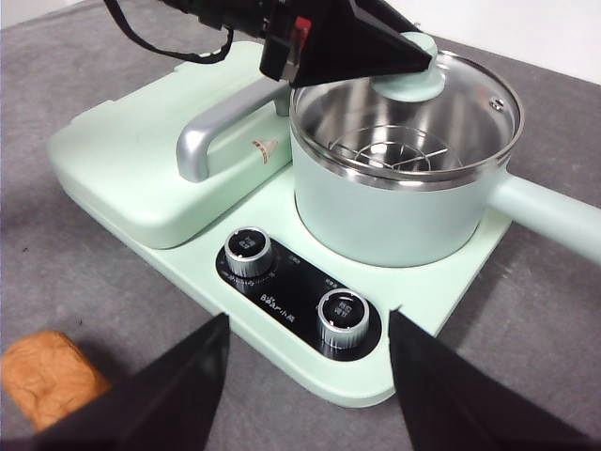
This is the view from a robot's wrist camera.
Query: relative position of the chrome handle at pixel 201,131 wrt fingertips in gripper coords
[A] right: 7.8 centimeters, up: 2.4 centimeters, forward: 20.8 centimeters
[B] right: 7.8 centimeters, down: 2.4 centimeters, forward: 20.8 centimeters
[C] left: 7.8 centimeters, down: 2.4 centimeters, forward: 20.8 centimeters
[D] left: 7.8 centimeters, up: 2.4 centimeters, forward: 20.8 centimeters
Result: [D]
Query: distance camera the mint-green griddle at pixel 114,159
[A] 34.4 centimeters
[B] 70.2 centimeters
Result: [A]
Query: Should you shift left or right to be lined up with the mint-green griddle at pixel 114,159?
[A] right
[B] left
Result: [B]
